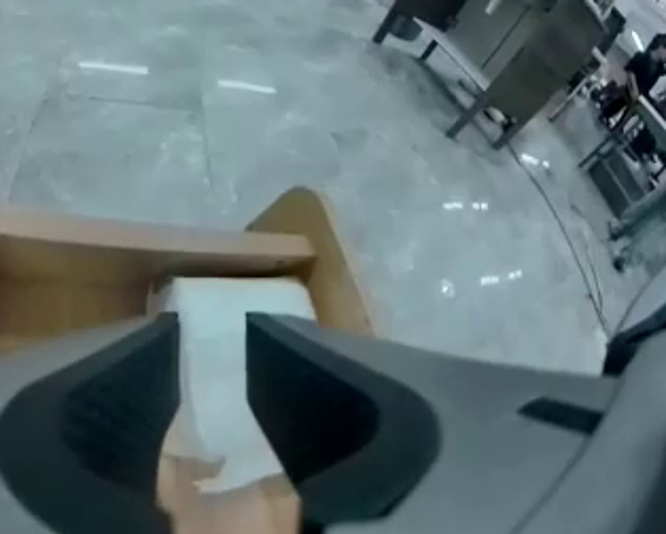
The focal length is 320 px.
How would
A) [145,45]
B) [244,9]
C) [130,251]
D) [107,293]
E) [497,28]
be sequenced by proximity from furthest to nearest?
[497,28] → [244,9] → [145,45] → [107,293] → [130,251]

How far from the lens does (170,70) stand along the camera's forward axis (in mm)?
678

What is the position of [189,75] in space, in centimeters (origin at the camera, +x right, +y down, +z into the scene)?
(-37.4, -52.3, 70.8)

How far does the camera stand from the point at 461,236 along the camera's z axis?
1030mm

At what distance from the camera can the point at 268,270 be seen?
0.222m

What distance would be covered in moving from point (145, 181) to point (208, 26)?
77.7cm

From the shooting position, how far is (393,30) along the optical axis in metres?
1.730

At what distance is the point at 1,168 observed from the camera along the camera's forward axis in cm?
35.4

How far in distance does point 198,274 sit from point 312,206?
0.099 metres

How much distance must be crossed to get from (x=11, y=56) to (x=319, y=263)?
92.3cm

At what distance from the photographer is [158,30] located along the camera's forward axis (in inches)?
28.22

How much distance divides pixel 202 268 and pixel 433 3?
1884mm

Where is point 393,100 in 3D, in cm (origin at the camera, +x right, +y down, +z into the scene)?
(28.4, -65.4, 124.2)

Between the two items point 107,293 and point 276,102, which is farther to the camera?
point 276,102

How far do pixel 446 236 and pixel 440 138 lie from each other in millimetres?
516

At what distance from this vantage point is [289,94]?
0.902 metres

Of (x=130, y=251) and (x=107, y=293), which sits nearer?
(x=130, y=251)

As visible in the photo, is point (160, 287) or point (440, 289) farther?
point (440, 289)

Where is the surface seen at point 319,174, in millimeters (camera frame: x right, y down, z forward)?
(-28, -230, 806)

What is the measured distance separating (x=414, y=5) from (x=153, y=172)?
1.602 m

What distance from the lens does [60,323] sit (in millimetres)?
143

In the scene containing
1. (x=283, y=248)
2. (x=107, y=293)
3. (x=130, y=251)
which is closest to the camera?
(x=130, y=251)

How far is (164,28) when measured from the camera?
0.737 metres
